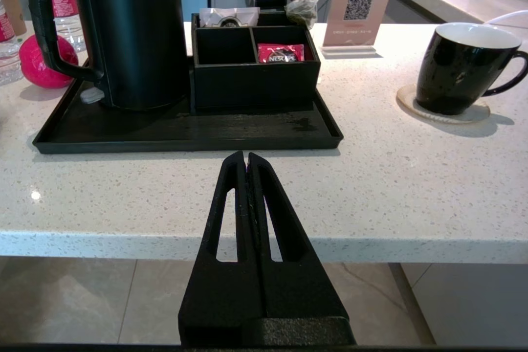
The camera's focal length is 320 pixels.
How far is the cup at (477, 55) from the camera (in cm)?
38.8
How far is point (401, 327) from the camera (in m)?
1.054
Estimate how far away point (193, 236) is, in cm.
29.0
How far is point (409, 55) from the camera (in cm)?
53.7
